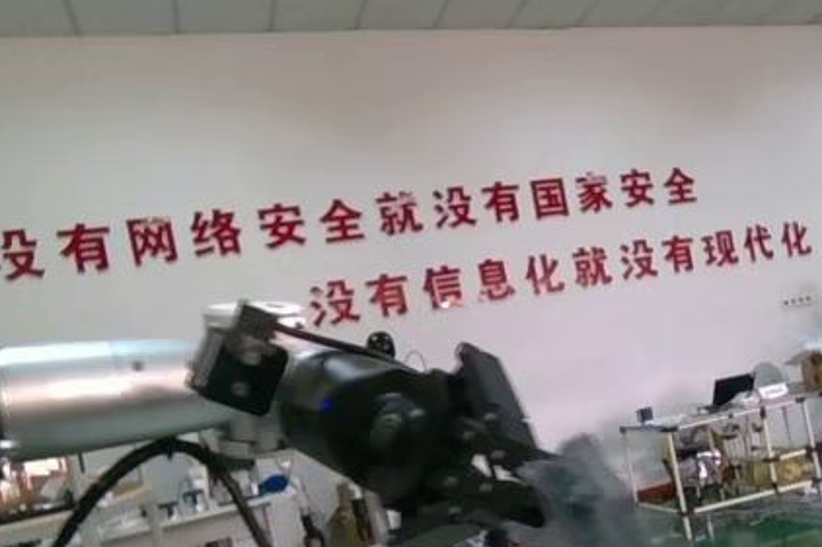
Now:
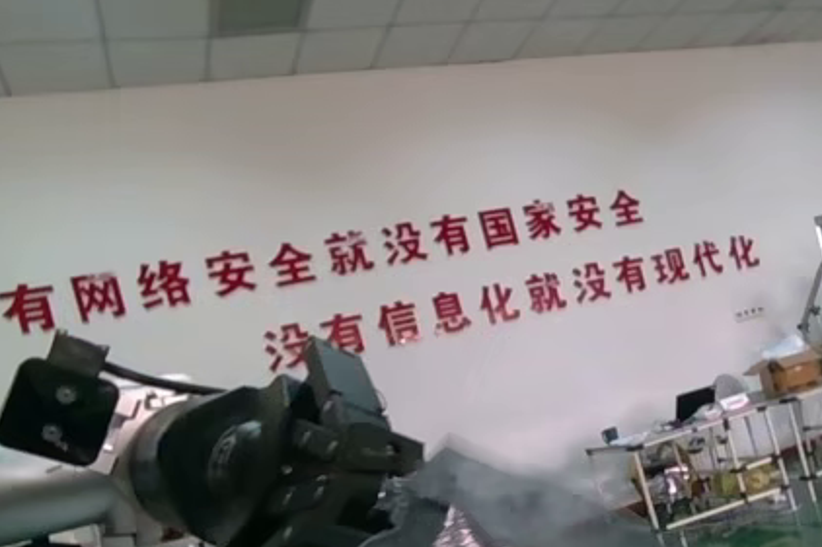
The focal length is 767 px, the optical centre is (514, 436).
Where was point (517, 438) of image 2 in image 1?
[551, 411]
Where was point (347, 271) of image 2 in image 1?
[396, 232]
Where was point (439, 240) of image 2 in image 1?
[489, 206]
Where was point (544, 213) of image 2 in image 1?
[596, 186]
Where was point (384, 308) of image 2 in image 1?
[430, 271]
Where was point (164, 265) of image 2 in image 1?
[217, 214]
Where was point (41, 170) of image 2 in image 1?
[105, 112]
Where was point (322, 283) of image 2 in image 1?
[370, 242]
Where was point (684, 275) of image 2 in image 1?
[733, 258]
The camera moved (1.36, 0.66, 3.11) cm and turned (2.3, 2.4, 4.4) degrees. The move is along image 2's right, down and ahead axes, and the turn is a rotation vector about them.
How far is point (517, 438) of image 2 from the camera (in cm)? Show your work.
Match in image 1: (551, 411)
Lens distortion: small
With the camera's turn undone = (551, 411) rotated by (-2.3, -2.4, -4.4) degrees = (518, 440)
Parallax in y = 440 - 438 = 2 px, too small to triangulate
Depth ≈ 505.6 cm
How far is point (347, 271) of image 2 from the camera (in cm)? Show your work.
Match in image 1: (396, 232)
Lens distortion: small
With the camera's turn undone = (396, 232) rotated by (-2.3, -2.4, -4.4) degrees = (350, 274)
Parallax in x = 350 - 347 = 3 px, too small to triangulate
Depth ≈ 476.5 cm
